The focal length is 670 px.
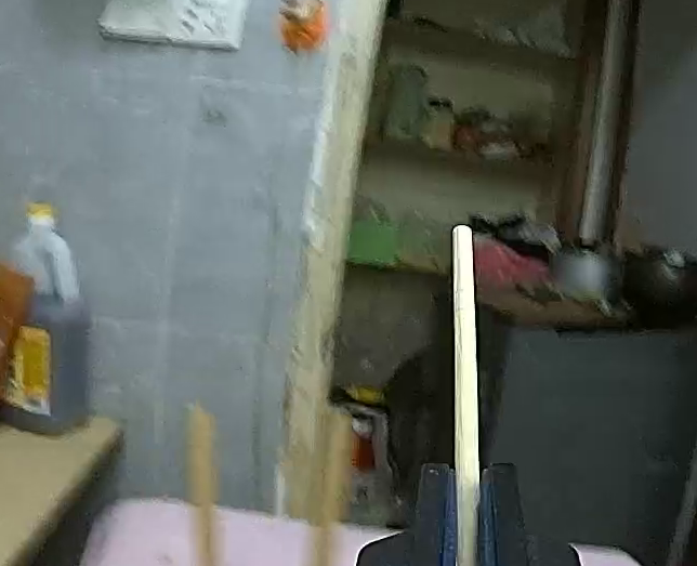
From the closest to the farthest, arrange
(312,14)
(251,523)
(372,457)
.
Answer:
1. (251,523)
2. (312,14)
3. (372,457)

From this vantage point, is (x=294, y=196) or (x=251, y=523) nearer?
(x=251, y=523)

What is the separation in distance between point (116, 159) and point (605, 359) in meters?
0.942

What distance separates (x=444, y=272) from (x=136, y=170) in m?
1.388

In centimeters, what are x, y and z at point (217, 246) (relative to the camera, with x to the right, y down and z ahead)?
(-15.7, -4.4, 78.1)

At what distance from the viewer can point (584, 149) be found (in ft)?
6.505

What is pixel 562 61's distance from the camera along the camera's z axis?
79.84 inches

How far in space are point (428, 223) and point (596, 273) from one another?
2.491ft

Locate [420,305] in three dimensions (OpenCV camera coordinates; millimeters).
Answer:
(229, 73, 2117)

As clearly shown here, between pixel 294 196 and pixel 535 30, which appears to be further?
pixel 535 30

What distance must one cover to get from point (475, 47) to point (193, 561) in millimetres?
1914

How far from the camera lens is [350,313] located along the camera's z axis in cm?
210.7

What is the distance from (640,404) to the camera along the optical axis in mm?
1229

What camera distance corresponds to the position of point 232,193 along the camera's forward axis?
777 mm

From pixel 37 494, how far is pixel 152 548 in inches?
6.04

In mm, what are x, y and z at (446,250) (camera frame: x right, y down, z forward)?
(304, -102, 2057)

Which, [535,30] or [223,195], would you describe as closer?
[223,195]

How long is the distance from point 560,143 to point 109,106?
1.666 m

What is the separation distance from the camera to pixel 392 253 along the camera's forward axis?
1.963 meters

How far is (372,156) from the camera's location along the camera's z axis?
6.922ft

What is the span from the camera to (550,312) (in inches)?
49.18

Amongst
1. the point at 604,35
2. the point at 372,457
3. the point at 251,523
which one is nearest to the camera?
the point at 251,523

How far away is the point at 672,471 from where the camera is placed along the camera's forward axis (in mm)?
1256
